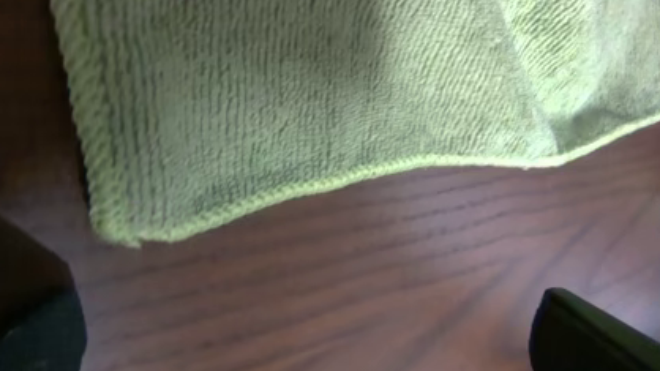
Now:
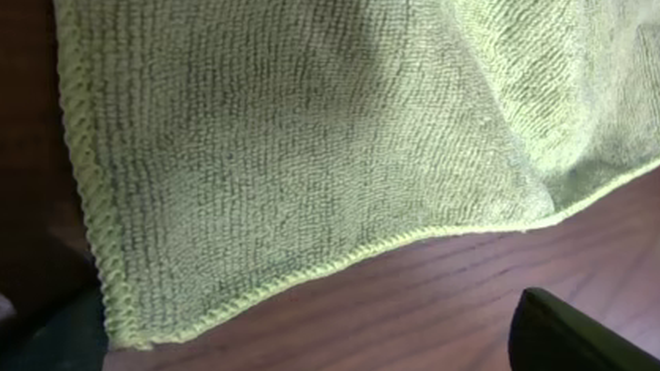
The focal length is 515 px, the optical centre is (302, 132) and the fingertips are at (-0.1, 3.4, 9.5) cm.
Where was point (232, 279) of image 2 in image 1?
[226, 183]
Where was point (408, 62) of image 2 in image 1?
out of view
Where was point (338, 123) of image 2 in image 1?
[343, 31]
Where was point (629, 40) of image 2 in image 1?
out of view
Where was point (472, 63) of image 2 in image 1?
out of view
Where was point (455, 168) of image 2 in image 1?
[461, 92]
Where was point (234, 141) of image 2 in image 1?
[233, 33]
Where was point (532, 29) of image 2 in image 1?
out of view
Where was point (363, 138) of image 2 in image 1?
[369, 50]
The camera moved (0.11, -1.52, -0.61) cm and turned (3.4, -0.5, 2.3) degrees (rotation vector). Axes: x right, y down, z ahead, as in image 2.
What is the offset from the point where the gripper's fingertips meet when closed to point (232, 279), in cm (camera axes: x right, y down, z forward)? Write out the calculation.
Same point in image 1: (226, 183)
Lens distortion: small
With the camera's turn undone = (226, 183) rotated by (-3.4, 0.5, -2.3) degrees = (233, 217)
Shift in y = 217 - 279 = -62 px
Pixels from centre = 217 - 132 = 85 px
Depth = (focal length × move down - pixels from centre × move ahead) / shift = (515 × (-1.52) - 85 × (-0.61)) / (-62) = (-782.8 - (-51.85)) / (-62) = -730.95 / (-62) = 11.8 cm
Right of the camera = (x - centre x) × depth / focal length = (232 - 302) × 11.8 / 515 = -1.6 cm
Down from the camera = (y - centre y) × depth / focal length = (279 - 132) × 11.8 / 515 = 3.4 cm
From the fingertips = (right, down, depth) - fingertips = (-1.6, 3.4, 11.8) - (-0.1, 3.4, 9.5) = (-1.5, 0.0, 2.3) cm
Between the fingers? no
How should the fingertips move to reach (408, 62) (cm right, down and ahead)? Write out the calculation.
Same point in image 1: out of view, so can't triangulate
Estimated depth ≈ 12.7 cm
Right of the camera = (x - centre x) × depth / focal length = (408 - 302) × 12.7 / 515 = 2.6 cm
Down from the camera = (y - centre y) × depth / focal length = (62 - 132) × 12.7 / 515 = -1.7 cm
From the fingertips = (right, down, depth) - fingertips = (2.6, -1.7, 12.7) - (-0.1, 3.4, 9.5) = (2.7, -5.1, 3.2) cm
Between the fingers? no
